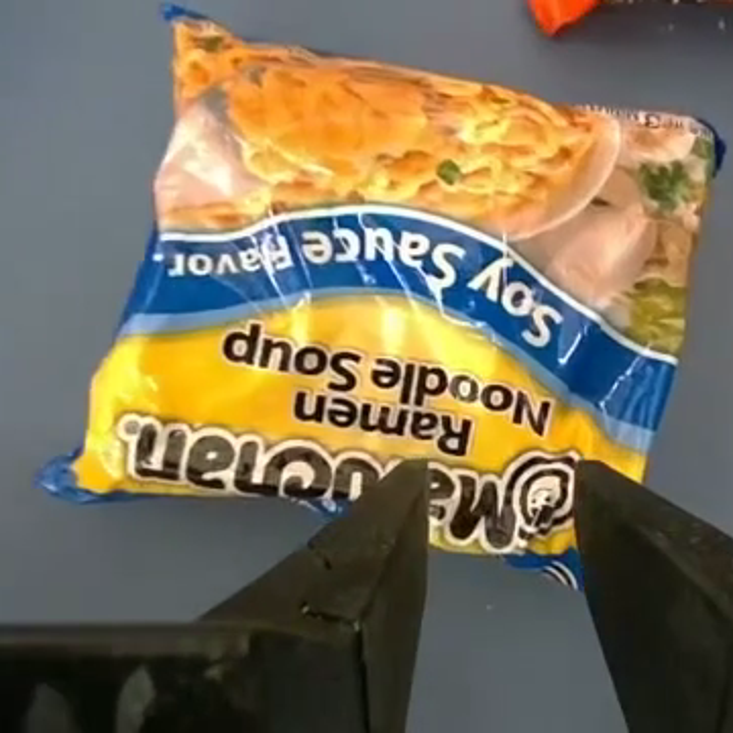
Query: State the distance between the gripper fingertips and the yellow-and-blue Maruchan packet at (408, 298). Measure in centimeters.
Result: 4.5
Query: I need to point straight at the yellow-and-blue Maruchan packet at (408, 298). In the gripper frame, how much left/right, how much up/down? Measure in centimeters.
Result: left by 1.7 and up by 2.4
